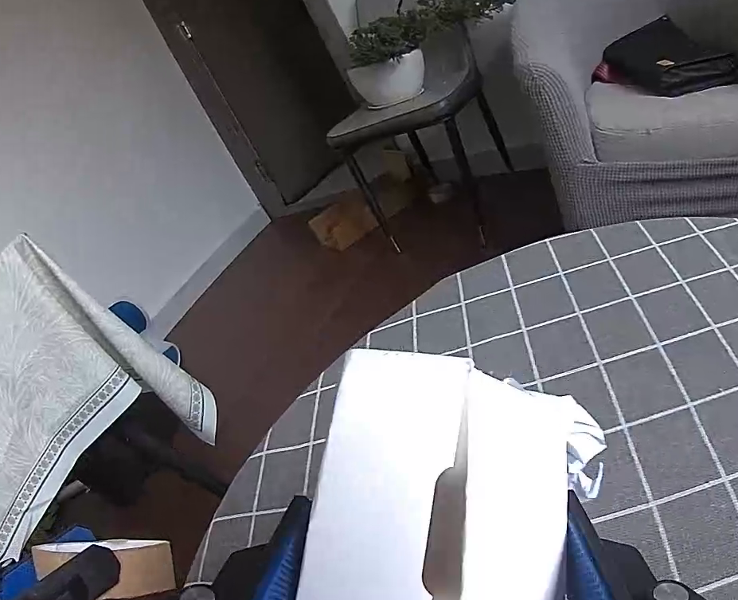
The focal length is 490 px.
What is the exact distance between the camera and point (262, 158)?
2.41 meters

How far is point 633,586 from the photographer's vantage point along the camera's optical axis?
0.07 meters

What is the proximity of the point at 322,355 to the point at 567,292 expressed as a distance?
107.3cm

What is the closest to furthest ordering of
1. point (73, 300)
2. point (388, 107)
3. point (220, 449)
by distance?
point (73, 300)
point (220, 449)
point (388, 107)

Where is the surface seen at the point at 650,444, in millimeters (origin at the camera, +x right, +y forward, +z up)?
(117, 174, -58)

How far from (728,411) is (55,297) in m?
0.71

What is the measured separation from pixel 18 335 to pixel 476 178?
1559 mm

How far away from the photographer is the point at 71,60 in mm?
1612

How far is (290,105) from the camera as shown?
8.200 ft

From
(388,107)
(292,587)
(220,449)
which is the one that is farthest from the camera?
(388,107)

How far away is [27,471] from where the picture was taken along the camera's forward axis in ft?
1.71

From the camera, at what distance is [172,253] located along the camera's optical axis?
6.787 ft

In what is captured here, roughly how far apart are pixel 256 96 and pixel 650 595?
8.596 ft

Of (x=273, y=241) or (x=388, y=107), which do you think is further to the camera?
(x=273, y=241)

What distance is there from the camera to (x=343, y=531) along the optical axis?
0.09m

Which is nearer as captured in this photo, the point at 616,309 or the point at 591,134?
the point at 616,309

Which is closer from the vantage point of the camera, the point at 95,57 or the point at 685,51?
the point at 685,51

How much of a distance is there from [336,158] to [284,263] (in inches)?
41.16

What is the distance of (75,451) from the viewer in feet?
1.92

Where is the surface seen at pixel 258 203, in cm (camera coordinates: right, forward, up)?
(-57.1, 244.7, 50.1)

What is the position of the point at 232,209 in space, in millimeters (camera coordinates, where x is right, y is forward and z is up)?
(-671, 2322, 451)

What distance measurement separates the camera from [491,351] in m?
0.26

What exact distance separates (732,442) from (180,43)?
8.223 feet
